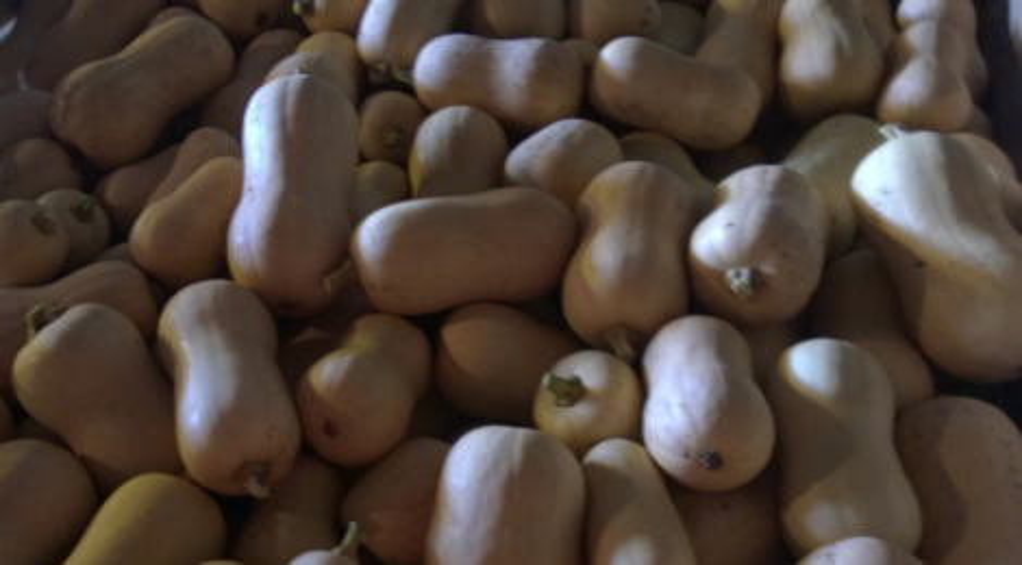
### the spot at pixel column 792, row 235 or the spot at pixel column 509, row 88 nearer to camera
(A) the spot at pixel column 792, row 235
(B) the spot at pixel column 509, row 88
A

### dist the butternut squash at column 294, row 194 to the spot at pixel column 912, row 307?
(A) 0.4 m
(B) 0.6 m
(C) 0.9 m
B

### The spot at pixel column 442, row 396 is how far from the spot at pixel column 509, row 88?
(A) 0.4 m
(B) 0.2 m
A

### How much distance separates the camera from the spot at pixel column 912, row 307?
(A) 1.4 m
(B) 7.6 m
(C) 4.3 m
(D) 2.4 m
A

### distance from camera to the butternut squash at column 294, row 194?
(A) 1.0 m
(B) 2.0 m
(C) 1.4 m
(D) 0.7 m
C

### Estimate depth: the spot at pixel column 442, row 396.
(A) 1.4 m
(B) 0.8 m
A

